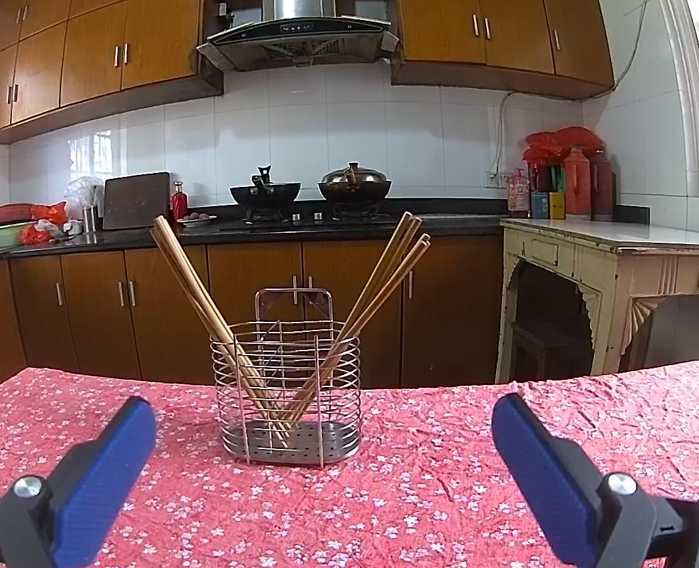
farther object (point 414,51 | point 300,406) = point 414,51
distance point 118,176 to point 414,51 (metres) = 1.66
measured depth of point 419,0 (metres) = 1.45
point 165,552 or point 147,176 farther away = point 147,176
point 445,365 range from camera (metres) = 1.59
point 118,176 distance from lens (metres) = 1.95
